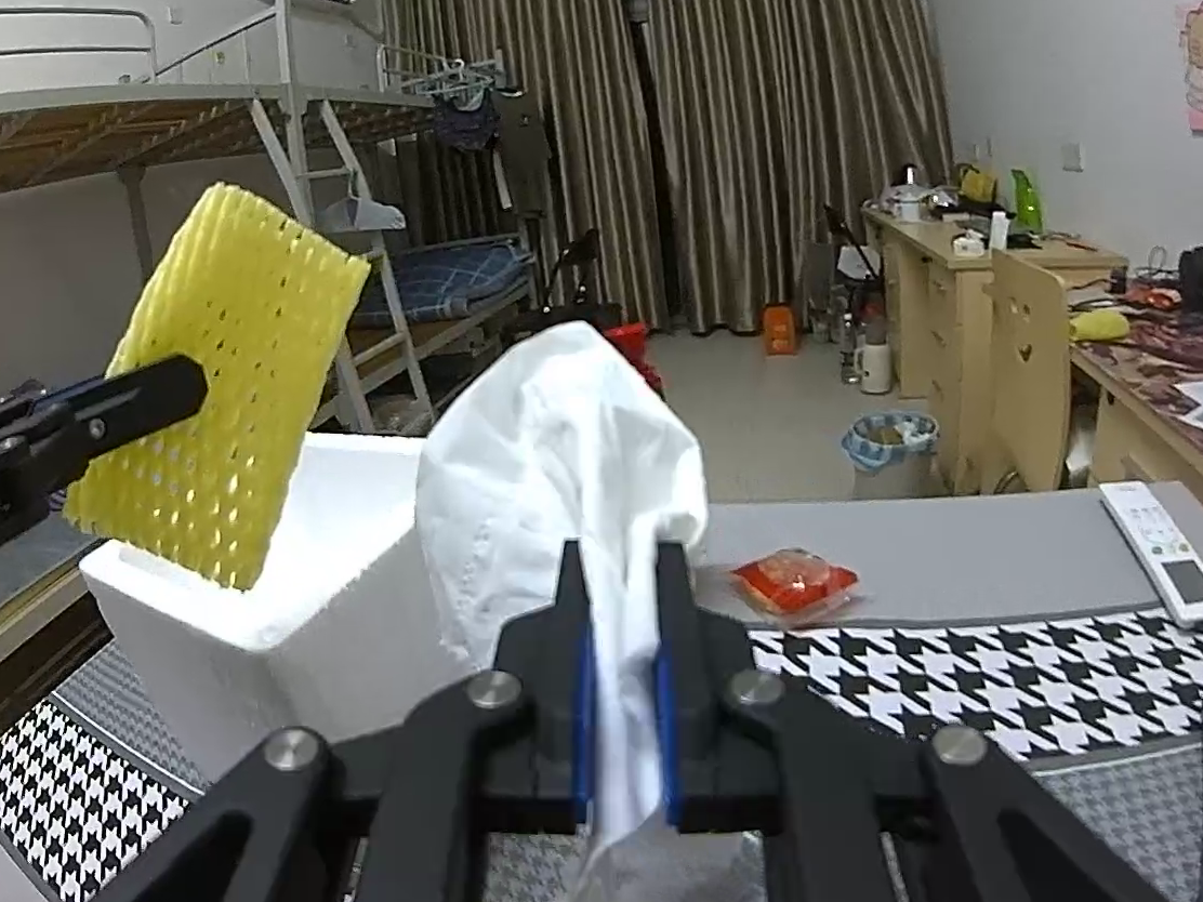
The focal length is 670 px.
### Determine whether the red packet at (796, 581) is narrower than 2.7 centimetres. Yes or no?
No.

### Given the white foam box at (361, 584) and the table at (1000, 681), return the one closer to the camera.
The white foam box is closer.

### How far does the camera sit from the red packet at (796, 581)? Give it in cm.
It's about 41.1 centimetres away.

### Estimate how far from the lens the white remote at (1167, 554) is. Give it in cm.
I'd say 34.6 centimetres.

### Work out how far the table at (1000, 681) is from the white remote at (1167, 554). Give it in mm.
I'd say 181 millimetres.

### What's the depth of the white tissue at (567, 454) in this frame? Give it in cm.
The camera is 13.8 centimetres from the white tissue at (567, 454).

